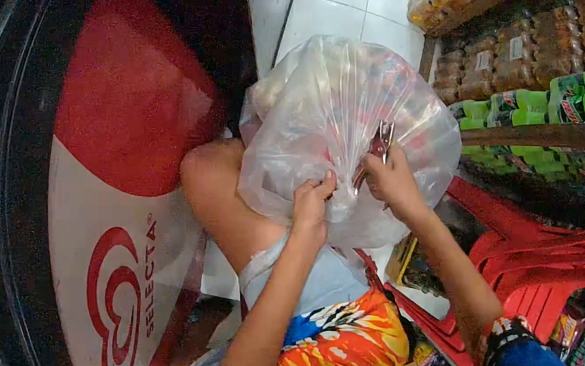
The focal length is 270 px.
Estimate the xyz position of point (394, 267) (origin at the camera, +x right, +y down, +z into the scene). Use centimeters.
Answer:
(37.5, 30.3, 91.9)

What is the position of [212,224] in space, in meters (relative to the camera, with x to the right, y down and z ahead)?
(-0.124, 0.062, 0.412)

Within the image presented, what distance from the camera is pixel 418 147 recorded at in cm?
42.6

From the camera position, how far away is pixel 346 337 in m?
0.308

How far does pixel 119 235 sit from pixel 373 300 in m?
0.347

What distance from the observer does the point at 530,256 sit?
0.458 metres

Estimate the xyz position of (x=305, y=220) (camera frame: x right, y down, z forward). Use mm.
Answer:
(17, 48, 351)

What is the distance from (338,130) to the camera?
1.385ft

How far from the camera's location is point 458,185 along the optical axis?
80.4cm

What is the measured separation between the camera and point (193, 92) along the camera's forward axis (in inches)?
18.52

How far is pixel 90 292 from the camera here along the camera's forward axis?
7.54 inches

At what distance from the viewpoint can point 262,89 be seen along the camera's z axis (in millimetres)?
513

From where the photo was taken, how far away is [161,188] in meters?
0.446
